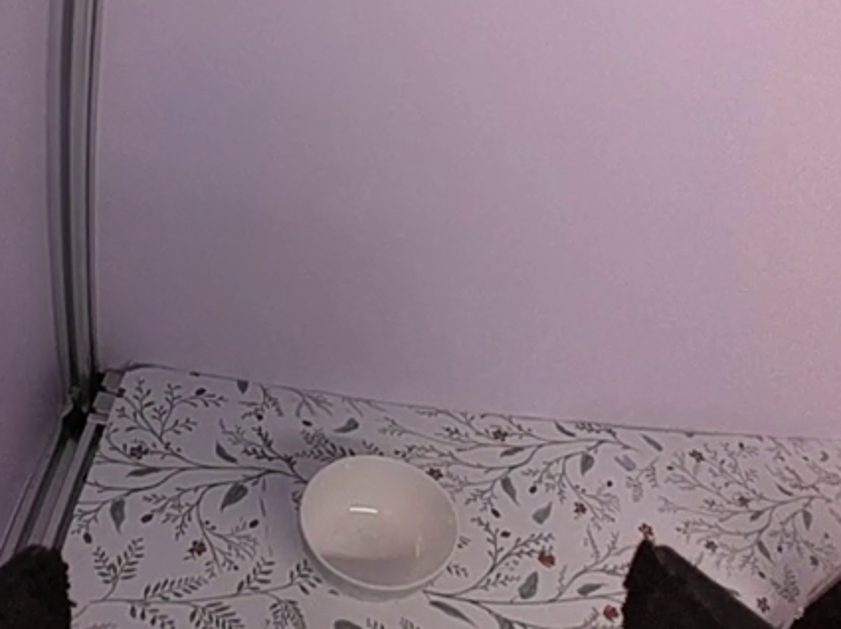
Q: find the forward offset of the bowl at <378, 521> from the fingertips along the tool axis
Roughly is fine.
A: 29cm
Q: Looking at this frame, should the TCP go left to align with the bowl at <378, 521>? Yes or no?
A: no
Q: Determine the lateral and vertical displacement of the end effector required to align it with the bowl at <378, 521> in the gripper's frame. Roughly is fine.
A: right 3cm, then down 31cm
